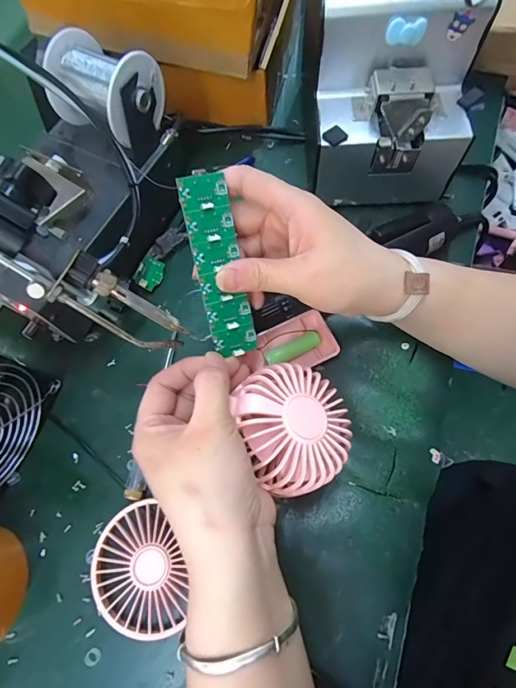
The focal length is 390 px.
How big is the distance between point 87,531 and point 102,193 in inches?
10.60

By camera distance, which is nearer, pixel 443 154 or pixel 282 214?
pixel 282 214

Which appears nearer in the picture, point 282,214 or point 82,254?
point 82,254

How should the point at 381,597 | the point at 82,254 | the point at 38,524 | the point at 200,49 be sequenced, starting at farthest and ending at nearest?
the point at 200,49
the point at 38,524
the point at 381,597
the point at 82,254

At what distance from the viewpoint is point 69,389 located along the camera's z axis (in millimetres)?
338

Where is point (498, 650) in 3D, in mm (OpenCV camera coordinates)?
(134, 171, 217)

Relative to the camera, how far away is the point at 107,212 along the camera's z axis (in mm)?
315

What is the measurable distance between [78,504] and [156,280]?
20.1cm

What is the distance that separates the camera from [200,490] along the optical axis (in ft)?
0.670

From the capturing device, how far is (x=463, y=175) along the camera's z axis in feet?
1.307

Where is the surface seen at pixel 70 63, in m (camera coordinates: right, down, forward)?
(-0.140, -0.209, 0.291)

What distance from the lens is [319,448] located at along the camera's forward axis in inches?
9.98

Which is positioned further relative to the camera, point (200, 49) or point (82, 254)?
point (200, 49)

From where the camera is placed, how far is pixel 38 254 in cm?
19.7

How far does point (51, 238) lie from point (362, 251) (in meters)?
0.179

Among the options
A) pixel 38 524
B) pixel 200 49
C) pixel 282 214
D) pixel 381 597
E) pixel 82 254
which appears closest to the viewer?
pixel 82 254

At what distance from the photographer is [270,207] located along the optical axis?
0.249m

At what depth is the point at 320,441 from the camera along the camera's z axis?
0.255 metres

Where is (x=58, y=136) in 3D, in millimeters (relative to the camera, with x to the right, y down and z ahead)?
(-175, -183, 342)

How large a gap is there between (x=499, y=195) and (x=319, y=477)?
2.293 feet

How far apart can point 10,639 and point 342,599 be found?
0.236 m

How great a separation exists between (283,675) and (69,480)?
0.210 meters

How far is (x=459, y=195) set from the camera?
0.392m
